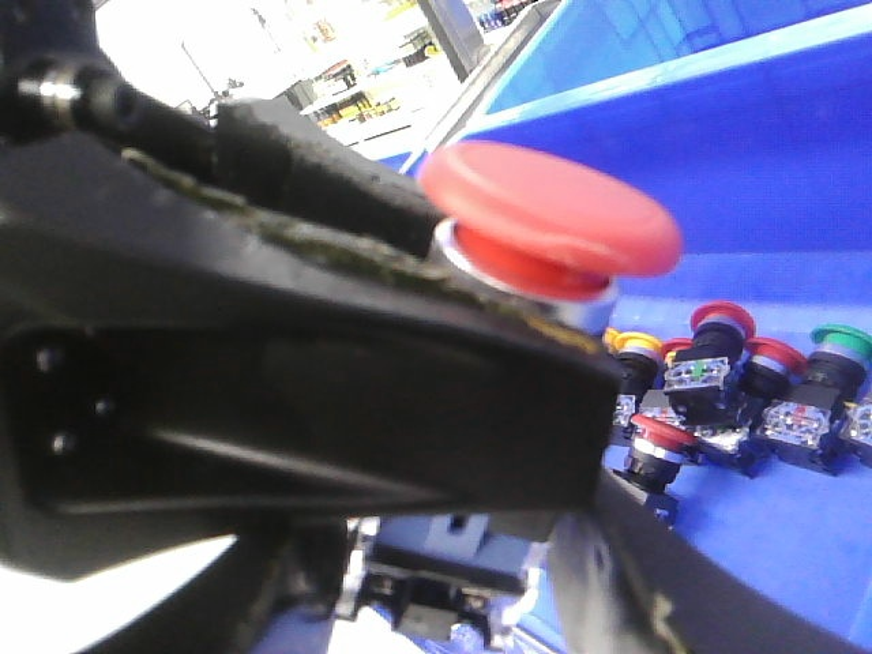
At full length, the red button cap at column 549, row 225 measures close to 38 millimeters.
